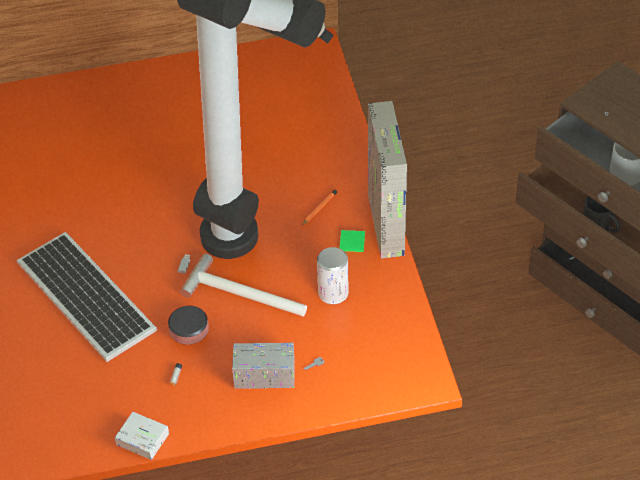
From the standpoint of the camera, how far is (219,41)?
297.2 cm

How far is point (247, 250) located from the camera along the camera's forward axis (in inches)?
133.63

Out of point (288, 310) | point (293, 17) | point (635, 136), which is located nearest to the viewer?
point (293, 17)

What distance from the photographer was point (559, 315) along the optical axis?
4318 mm

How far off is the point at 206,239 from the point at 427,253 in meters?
1.23

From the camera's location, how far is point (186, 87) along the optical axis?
3.76 meters

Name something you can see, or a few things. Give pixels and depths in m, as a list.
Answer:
- can (332, 275): 3.225 m
- box (142, 435): 3.063 m

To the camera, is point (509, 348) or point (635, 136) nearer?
point (635, 136)

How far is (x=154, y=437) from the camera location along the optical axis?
305.9cm

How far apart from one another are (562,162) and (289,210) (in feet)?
2.73

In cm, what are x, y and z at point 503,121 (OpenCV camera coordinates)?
(58.3, -37.6, 482.9)

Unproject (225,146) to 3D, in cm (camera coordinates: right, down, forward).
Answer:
(-19.7, -19.5, 317.4)

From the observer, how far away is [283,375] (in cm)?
312.9

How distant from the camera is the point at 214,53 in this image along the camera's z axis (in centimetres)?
299.3

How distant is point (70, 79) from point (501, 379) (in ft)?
4.66

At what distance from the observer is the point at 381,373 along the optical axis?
3.18 metres

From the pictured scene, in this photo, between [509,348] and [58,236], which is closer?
[58,236]

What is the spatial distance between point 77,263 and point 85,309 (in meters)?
0.13
